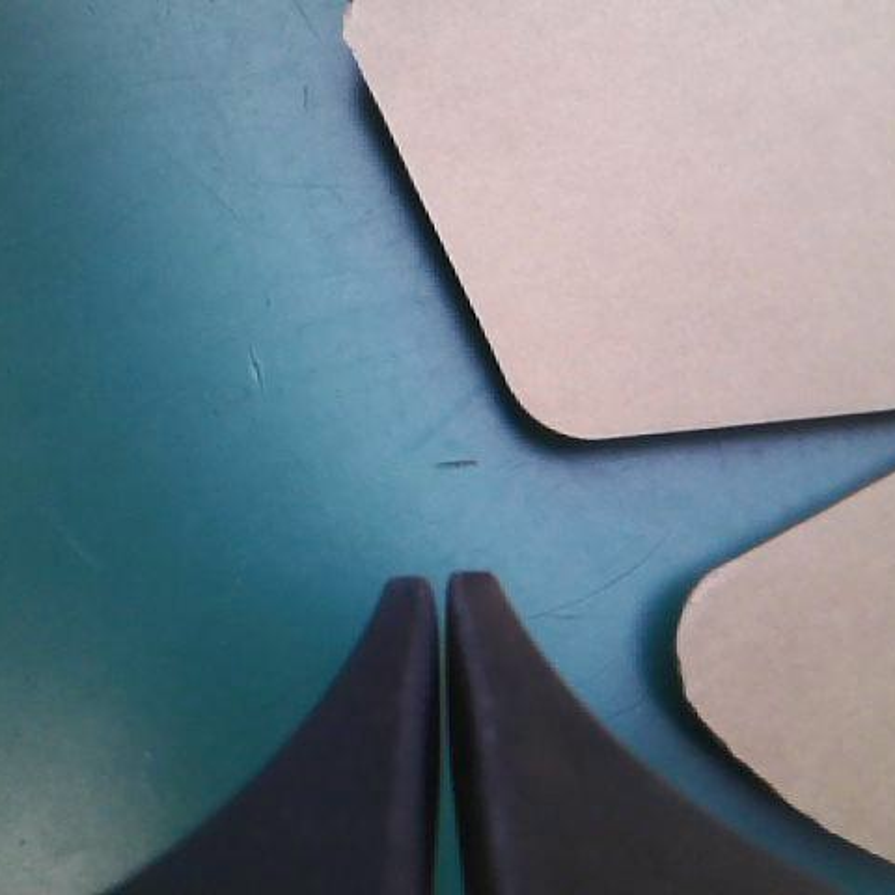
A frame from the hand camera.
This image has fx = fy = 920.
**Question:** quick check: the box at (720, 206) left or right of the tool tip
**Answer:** For the box at (720, 206), it's right.

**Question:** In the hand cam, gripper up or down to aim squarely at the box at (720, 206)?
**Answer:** It has to go up to point at the box at (720, 206).

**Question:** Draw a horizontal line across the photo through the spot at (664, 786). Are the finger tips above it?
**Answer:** Yes.

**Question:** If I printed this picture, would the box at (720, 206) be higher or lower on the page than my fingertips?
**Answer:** The box at (720, 206) is higher in the picture.

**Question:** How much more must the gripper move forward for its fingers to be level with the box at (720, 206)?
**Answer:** Looks like 123 mm.

